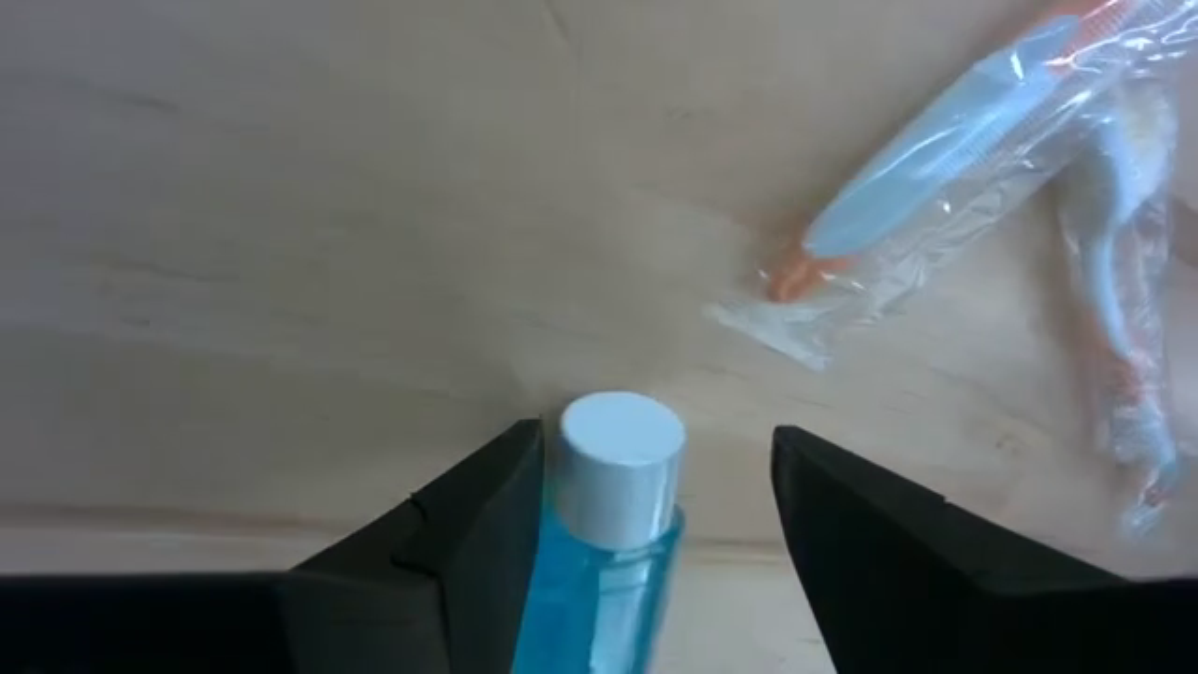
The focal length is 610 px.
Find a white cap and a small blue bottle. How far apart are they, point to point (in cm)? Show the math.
White cap: at (622, 429), depth ≈ 10.9 cm
Small blue bottle: at (613, 523), depth ≈ 10.8 cm
Offset across the image ≈ 1.7 cm
Depth offset = 10.9 - 10.8 = 0.1 cm
Distance = √(offset across the image² + depth offset²) = √(1.7² + 0.1²) = 1.7 cm
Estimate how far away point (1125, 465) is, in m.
0.21
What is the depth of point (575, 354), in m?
0.11
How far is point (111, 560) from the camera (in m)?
0.10
